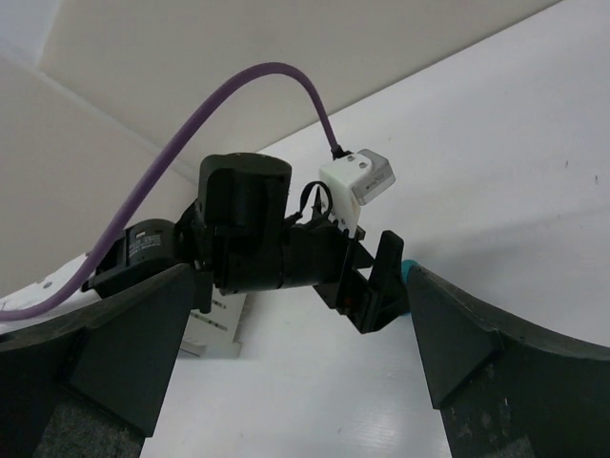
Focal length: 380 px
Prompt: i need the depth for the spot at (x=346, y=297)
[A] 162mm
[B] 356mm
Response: [B]

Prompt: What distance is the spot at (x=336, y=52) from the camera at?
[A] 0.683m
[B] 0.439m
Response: [A]

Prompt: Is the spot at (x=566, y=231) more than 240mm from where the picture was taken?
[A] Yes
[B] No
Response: [A]

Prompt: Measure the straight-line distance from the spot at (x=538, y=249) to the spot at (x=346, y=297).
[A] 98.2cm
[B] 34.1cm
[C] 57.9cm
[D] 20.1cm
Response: [D]

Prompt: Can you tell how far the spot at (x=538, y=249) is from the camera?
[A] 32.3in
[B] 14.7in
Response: [B]

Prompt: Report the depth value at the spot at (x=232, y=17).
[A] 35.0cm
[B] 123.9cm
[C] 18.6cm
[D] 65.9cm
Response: [D]

